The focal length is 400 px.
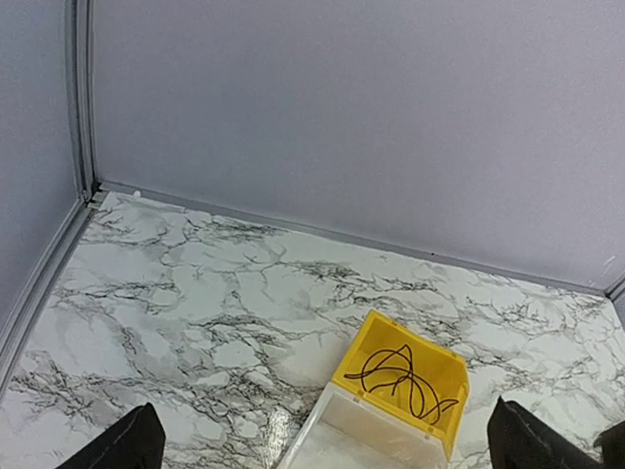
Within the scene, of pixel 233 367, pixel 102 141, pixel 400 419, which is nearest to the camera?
pixel 400 419

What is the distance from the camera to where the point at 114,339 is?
44.6cm

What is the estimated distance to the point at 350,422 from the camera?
1.370ft

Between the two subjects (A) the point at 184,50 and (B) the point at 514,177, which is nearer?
(A) the point at 184,50

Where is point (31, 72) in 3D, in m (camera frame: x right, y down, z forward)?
(-0.360, -0.202, 0.395)

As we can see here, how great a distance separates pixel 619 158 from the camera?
0.562 metres

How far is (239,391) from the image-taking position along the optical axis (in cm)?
44.8

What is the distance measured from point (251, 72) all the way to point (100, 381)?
441 millimetres

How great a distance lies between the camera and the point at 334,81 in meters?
0.519

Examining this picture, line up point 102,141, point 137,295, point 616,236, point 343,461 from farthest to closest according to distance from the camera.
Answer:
1. point 616,236
2. point 102,141
3. point 137,295
4. point 343,461

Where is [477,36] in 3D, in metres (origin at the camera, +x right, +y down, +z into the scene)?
(0.220, -0.265, 0.458)

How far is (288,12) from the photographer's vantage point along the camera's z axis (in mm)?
456

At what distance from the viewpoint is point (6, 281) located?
1.416 ft

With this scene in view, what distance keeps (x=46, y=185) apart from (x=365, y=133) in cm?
48.9

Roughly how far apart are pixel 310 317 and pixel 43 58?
20.25 inches

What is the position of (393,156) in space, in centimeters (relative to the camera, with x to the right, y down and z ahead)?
(12.4, -11.8, 59.5)

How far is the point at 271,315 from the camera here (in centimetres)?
53.8

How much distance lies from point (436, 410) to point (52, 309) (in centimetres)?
51.7

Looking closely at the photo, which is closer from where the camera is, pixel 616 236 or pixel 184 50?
pixel 184 50

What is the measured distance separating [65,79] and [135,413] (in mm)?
578

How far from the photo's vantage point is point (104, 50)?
48.6 cm

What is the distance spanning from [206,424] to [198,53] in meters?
0.470

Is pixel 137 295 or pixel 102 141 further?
pixel 102 141
